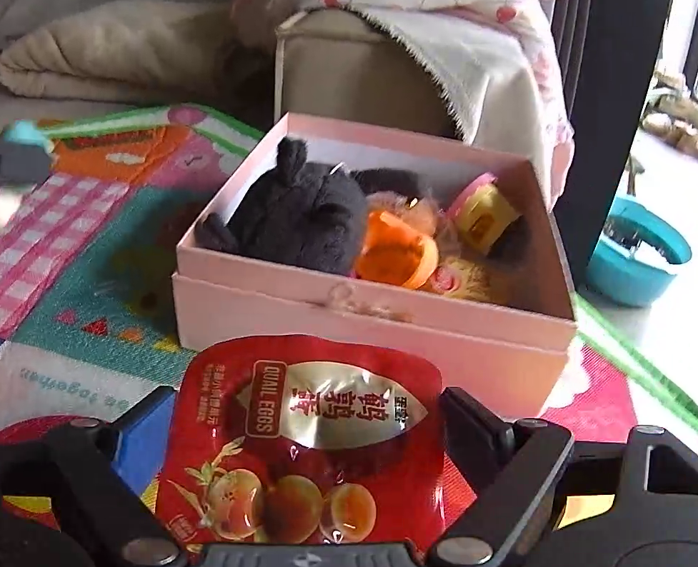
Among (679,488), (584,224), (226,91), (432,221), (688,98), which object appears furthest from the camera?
(688,98)

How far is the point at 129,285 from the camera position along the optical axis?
0.321 metres

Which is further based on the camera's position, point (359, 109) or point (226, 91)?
point (226, 91)

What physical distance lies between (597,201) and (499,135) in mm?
746

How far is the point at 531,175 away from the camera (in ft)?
1.224

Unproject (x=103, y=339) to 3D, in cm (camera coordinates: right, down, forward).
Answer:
(-14.0, 3.3, 28.2)

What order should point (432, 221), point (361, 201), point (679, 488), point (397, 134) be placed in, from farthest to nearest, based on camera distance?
point (397, 134) → point (432, 221) → point (361, 201) → point (679, 488)

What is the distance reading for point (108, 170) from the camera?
439 millimetres

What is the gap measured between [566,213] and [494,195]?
32.70 inches

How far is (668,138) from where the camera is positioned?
2516 mm

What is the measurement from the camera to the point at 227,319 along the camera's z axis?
0.868 feet

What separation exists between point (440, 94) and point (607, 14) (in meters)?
0.614

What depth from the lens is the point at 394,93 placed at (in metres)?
0.479

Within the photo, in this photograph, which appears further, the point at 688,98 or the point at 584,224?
the point at 688,98

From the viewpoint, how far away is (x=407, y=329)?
9.66 inches

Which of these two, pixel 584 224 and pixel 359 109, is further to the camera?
pixel 584 224

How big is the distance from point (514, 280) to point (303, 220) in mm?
167

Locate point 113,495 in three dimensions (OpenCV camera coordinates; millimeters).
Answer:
(-33, 31, 66)

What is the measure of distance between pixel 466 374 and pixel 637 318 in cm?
118.7

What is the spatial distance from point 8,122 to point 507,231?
2.473ft

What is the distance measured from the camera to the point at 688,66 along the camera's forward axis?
9.179 feet

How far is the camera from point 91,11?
29.87 inches

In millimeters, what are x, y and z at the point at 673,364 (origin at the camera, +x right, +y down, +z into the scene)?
(788, 199, 1108)
